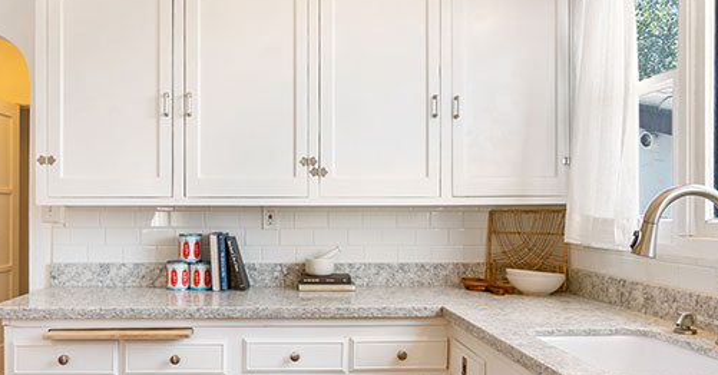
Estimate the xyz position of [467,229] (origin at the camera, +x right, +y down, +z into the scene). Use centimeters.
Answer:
(50, 21, 295)

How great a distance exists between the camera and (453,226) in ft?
9.64

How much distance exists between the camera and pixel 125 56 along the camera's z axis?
243 cm

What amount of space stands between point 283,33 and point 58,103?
0.95 metres

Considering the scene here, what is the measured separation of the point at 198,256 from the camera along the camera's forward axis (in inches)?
104

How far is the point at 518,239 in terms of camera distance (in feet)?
9.64

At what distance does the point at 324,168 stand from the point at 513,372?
1162 mm

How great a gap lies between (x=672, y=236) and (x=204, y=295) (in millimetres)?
1723

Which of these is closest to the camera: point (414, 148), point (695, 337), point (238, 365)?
point (695, 337)

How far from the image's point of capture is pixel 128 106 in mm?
2421

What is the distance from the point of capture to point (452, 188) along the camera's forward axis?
2.60 m

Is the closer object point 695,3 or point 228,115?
point 695,3

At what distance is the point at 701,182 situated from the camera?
6.59ft

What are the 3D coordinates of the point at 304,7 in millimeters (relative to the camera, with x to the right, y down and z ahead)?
(-232, -727, 2535)

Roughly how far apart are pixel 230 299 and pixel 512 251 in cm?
137

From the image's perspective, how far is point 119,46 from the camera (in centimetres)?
243

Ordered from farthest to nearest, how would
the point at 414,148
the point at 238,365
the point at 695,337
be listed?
the point at 414,148, the point at 238,365, the point at 695,337

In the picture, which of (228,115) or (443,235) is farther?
(443,235)

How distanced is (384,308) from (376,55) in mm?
1051

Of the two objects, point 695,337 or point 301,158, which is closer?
point 695,337

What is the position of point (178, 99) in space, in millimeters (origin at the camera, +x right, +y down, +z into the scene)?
(-740, -355, 2444)

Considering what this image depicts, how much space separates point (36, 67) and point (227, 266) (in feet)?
3.70

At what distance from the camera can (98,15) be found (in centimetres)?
242
